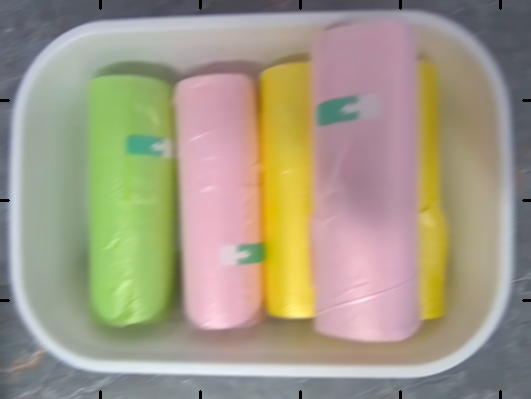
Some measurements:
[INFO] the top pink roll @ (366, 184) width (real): 4.7 centimeters.
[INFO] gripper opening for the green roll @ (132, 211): 4.7 centimeters.
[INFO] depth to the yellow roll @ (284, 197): 22.4 centimeters.
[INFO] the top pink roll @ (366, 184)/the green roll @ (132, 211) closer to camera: The top pink roll.
